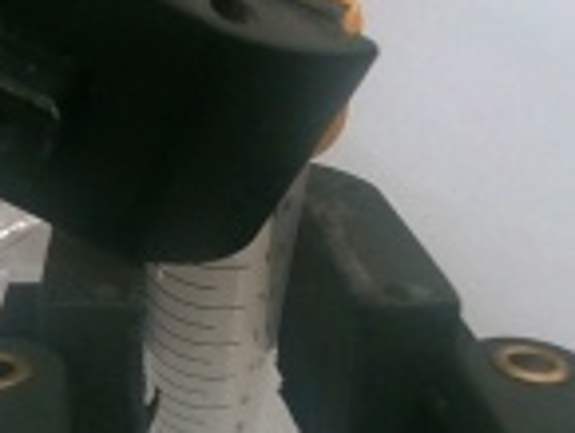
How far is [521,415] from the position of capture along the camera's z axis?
0.227ft

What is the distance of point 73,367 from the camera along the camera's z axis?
72 millimetres

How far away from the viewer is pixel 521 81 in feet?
1.065

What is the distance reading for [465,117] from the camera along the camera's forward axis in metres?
0.308

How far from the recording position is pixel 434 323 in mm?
79

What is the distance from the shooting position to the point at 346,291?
3.15 inches

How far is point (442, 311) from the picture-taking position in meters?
0.079

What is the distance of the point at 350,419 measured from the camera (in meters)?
0.082
